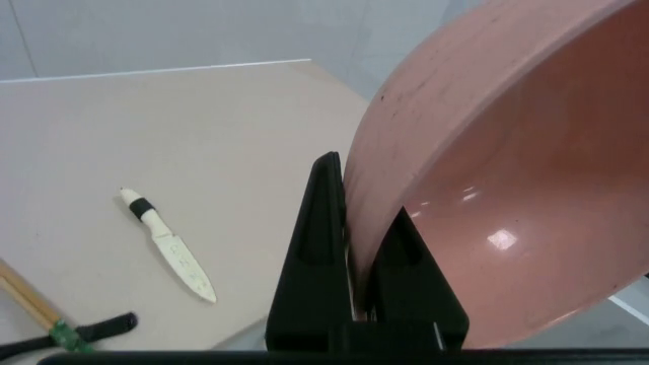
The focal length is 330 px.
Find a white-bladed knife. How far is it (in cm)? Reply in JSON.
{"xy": [167, 243], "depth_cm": 38.1}
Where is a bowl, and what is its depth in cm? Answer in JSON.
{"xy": [508, 203], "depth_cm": 14.7}
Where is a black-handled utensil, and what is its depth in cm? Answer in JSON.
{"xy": [86, 330], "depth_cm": 29.8}
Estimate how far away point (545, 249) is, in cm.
14.7
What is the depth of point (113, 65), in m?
0.59
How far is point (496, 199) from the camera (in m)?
0.15
